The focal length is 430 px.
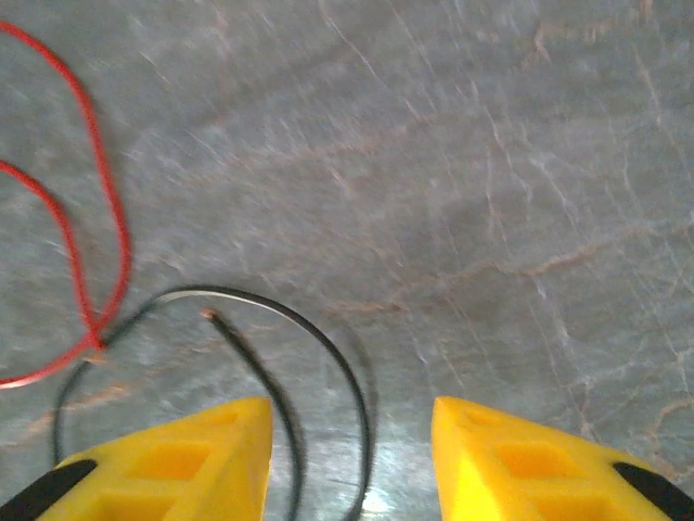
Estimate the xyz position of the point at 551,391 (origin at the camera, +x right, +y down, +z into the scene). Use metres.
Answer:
(0.064, 0.043, 0.134)

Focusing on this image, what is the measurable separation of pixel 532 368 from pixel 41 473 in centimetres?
19.6

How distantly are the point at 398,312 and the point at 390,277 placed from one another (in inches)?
0.47

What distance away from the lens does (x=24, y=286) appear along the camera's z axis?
6.71 inches

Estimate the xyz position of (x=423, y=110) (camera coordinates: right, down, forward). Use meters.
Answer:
(0.024, -0.048, 0.138)

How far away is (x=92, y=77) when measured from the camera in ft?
0.53

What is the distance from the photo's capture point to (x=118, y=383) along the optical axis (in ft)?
0.54

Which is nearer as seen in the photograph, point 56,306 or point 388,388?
point 388,388

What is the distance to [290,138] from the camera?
0.15 meters

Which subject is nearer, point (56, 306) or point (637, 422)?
point (637, 422)

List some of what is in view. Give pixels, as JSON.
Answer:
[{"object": "black strand", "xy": [363, 433]}]

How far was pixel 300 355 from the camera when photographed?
14.9 cm

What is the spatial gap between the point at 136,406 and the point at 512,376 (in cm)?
13.9

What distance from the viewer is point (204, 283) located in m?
0.15

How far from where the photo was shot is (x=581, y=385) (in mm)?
132

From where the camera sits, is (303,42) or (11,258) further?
(11,258)

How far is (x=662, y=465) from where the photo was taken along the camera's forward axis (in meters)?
0.13

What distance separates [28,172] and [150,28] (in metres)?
0.08
